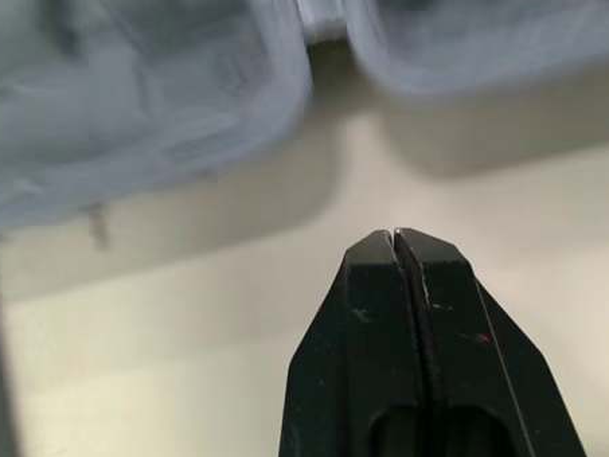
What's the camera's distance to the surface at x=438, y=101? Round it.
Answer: 11 cm
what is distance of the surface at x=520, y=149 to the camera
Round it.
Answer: 11 cm
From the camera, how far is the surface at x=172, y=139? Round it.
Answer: 11 cm
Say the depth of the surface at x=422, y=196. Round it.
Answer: 11 cm
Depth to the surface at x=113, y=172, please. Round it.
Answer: 11 cm
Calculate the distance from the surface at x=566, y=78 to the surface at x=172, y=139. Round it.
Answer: 8 cm
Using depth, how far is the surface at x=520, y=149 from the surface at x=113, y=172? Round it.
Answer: 8 cm
